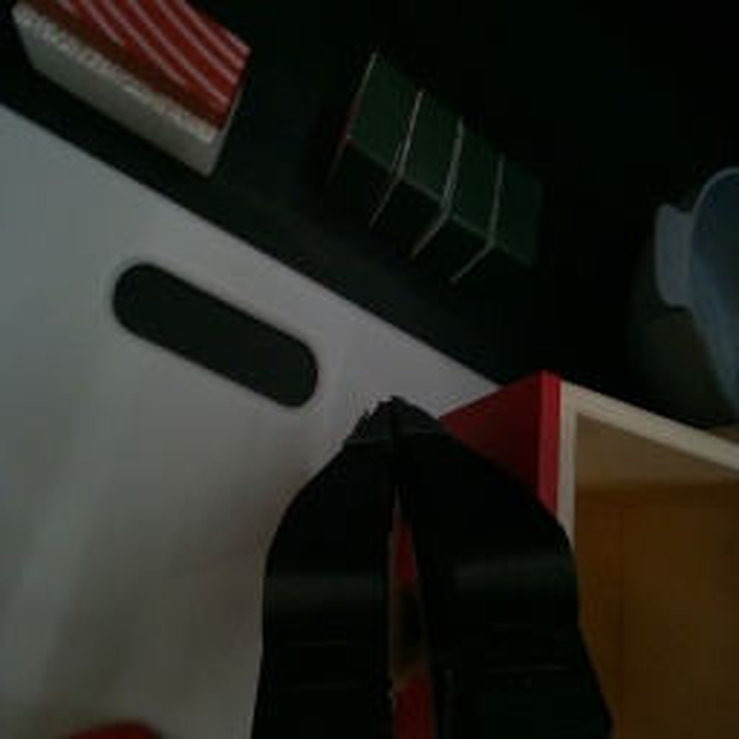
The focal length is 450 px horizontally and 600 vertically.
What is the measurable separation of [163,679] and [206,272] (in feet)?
0.35

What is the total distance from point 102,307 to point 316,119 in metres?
0.10

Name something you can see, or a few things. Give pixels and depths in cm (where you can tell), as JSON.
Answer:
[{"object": "blue-grey bowl", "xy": [708, 267]}, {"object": "red-and-white striped toy", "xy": [128, 73]}, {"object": "dark green sushi roll", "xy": [437, 160], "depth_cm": 17.8}]

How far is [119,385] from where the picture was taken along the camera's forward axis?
15.3 cm

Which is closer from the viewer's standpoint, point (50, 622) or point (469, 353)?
point (50, 622)

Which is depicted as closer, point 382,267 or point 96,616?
point 96,616

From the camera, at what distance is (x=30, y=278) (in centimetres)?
14.8

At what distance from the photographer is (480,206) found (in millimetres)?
183

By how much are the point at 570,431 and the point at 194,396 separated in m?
0.12

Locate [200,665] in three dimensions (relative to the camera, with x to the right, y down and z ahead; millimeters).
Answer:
(-55, 73, 149)

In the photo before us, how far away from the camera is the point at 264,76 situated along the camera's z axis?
19.3 cm

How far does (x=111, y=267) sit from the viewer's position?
0.16m

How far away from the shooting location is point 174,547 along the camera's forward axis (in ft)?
0.50

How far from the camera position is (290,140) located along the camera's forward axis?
192mm

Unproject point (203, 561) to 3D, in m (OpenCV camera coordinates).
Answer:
(-0.056, 0.049, 0.155)

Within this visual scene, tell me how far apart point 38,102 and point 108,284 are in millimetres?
55

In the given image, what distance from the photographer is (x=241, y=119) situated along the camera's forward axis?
186 mm
